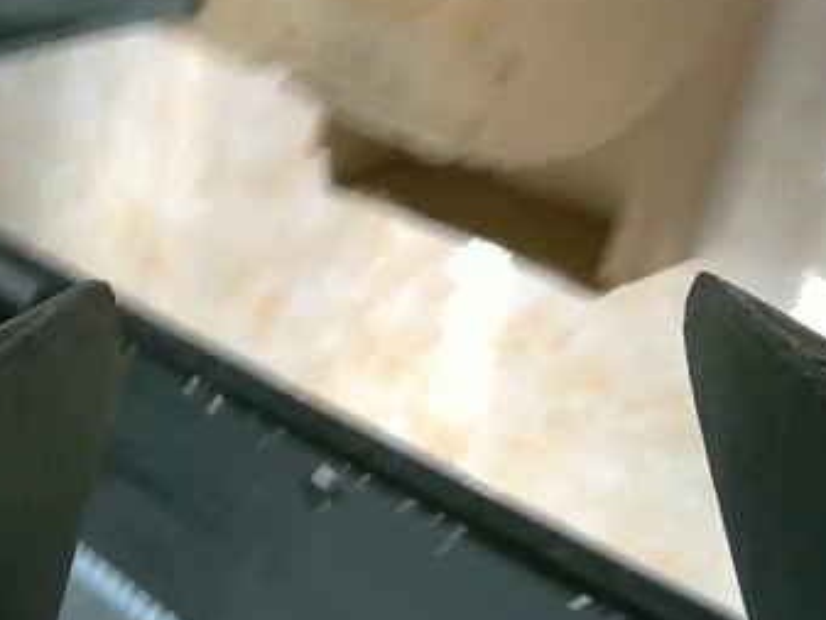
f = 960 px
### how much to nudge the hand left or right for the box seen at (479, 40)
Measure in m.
right by 0.013 meters

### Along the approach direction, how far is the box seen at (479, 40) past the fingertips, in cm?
5.5 centimeters

